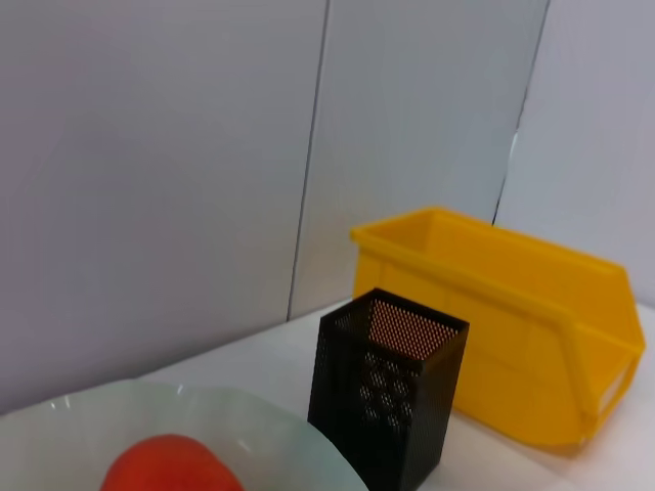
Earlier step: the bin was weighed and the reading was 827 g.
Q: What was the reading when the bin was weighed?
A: The reading was 827 g.
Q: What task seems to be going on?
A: Picking or placing the red object on the plate.
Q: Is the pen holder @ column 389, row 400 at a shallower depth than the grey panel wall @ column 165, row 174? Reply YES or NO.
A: YES.
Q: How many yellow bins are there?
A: There is one yellow bin.
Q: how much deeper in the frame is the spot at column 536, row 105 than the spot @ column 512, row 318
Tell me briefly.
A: 14.9 inches farther.
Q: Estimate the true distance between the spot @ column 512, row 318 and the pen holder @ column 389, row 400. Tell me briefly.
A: 5.2 inches
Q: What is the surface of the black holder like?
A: It has a mesh pattern of small holes.
